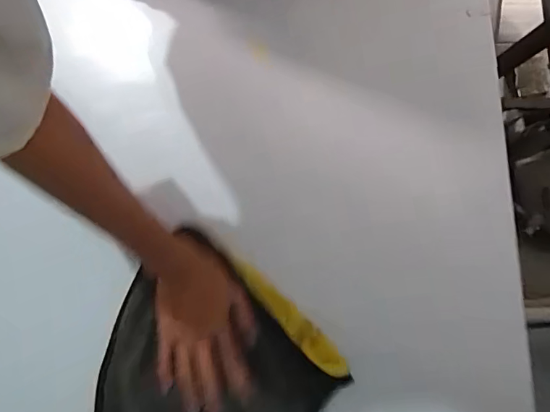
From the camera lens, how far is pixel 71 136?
37.0 cm

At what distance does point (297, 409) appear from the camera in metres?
0.46

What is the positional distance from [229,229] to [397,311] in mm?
235

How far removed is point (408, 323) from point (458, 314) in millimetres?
60

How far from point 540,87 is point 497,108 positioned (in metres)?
0.79

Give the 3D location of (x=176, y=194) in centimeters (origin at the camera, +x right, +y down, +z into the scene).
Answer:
(-11.5, -1.7, 49.9)

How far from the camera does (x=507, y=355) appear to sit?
0.49 metres

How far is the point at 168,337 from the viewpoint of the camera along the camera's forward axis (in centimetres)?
48.0

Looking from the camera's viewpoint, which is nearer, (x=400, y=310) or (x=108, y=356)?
(x=108, y=356)

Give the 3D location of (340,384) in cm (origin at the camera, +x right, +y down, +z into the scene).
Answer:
(7.1, 18.6, 47.5)

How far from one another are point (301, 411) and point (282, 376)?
0.04m

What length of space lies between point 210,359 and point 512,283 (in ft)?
1.17

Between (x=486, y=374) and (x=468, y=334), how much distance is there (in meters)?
0.04

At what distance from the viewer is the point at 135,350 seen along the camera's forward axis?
47.8 cm

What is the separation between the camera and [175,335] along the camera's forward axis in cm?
48.0

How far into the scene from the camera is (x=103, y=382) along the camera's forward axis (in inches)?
19.40

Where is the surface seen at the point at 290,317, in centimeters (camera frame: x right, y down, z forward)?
(1.8, 12.0, 48.6)

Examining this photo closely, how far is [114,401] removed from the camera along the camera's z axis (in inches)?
18.64

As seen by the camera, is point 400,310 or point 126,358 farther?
point 400,310

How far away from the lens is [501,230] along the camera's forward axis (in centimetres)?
50.8
